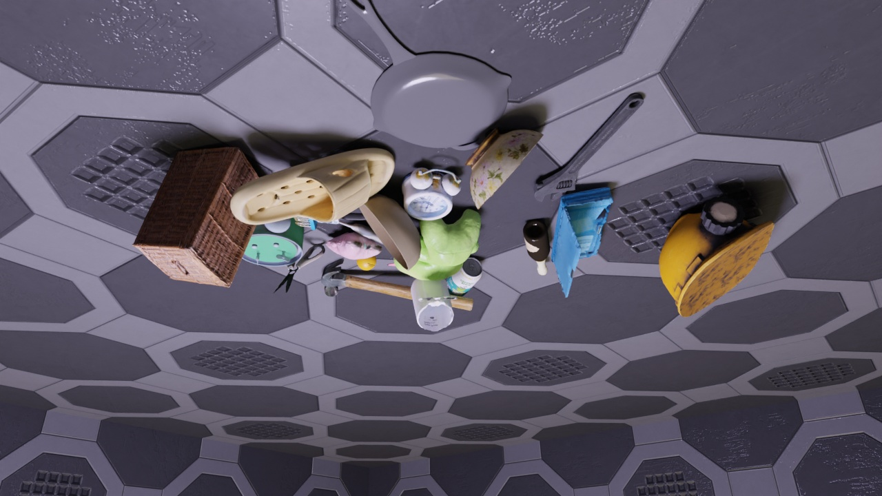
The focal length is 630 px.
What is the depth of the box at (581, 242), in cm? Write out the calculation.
Edge pixels: (597, 187), (565, 297)
True size ≈ 21.0 cm
Apparent size = √((597 − 565)² + (297 − 187)²) = 115 px
Distance from the camera = focal length × true size / apparent size = 630 × 21.0 / 115 = 115.0 cm
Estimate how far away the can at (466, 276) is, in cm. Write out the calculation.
Edge pixels: (480, 262), (450, 292)
True size ≈ 9.2 cm
Apparent size = √((480 − 450)² + (292 − 262)²) = 42 px
Distance from the camera = focal length × true size / apparent size = 630 × 9.2 / 42 = 138.0 cm
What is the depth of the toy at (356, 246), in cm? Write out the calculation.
Edge pixels: (324, 244), (382, 249)
True size ≈ 11.2 cm
Apparent size = √((382 − 324)² + (249 − 244)²) = 58 px
Distance from the camera = focal length × true size / apparent size = 630 × 11.2 / 58 = 121.7 cm
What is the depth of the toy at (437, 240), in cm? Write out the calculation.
Edge pixels: (397, 269), (480, 214)
True size ≈ 18.8 cm
Apparent size = √((480 − 397)² + (269 − 214)²) = 100 px
Distance from the camera = focal length × true size / apparent size = 630 × 18.8 / 100 = 118.4 cm
